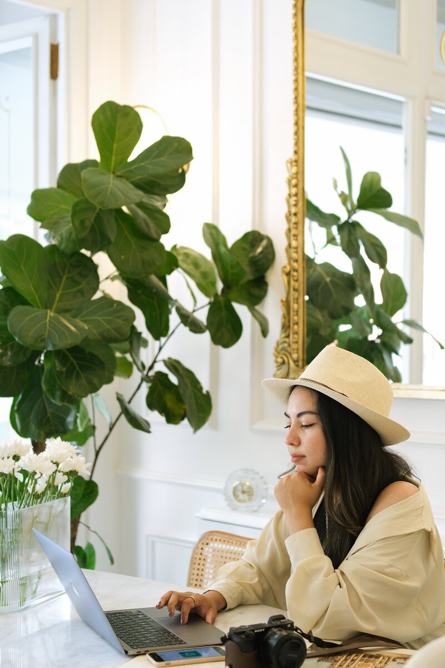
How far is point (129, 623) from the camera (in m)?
1.55
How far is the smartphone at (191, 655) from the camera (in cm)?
142.5
